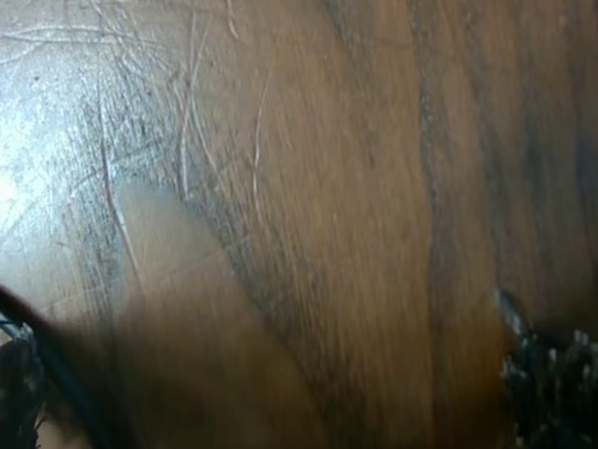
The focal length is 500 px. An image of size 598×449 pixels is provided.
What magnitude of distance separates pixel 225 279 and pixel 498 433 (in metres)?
0.062

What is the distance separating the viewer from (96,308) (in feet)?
0.317

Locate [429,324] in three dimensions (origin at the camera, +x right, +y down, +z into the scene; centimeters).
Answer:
(2.5, 1.9, 9.8)

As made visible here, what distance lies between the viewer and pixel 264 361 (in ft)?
0.323

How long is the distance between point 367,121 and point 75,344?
0.072 meters

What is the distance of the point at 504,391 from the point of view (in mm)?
100

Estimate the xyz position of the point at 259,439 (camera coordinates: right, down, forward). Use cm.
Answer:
(-0.8, 4.3, 10.1)

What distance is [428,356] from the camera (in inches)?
3.89

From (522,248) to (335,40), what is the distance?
5.2 cm

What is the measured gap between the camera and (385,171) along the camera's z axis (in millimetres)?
93

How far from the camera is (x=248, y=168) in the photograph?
93 mm

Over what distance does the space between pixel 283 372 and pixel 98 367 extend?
0.037 metres

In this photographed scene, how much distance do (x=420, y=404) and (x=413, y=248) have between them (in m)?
0.031

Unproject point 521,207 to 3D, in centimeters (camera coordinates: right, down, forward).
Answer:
(4.1, -0.3, 9.5)

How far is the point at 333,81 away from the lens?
9.1cm

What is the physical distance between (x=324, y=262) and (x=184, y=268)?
2.7 cm

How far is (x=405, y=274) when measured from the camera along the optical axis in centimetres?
9.6

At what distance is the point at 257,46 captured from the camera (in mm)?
90
